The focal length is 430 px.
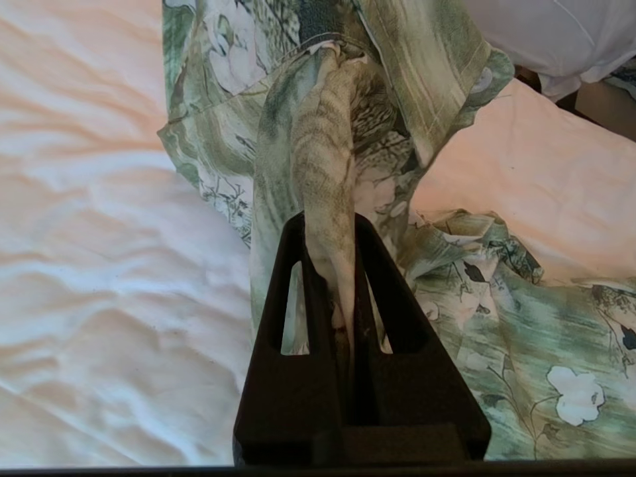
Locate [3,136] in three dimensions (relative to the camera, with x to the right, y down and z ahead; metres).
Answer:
(-0.262, -0.086, 0.344)

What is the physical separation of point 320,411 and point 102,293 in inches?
11.49

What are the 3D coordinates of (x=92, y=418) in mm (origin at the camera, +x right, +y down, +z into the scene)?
(-154, 123, 284)

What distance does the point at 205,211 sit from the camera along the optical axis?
1.182 ft

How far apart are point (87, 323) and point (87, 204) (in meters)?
0.10

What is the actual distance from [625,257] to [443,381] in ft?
1.54

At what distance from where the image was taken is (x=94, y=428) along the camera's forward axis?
28.2cm

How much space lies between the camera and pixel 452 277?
37.0 cm

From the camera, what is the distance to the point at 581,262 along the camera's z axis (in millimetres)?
429

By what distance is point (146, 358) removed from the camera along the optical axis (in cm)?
30.6

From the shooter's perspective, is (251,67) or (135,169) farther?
(135,169)

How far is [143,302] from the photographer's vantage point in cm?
32.1

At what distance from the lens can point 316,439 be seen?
0.224 ft

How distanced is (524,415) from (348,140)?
32.0 cm

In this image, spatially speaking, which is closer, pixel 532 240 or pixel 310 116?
pixel 310 116

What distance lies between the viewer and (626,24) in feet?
3.01

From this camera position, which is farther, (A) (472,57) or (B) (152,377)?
(B) (152,377)
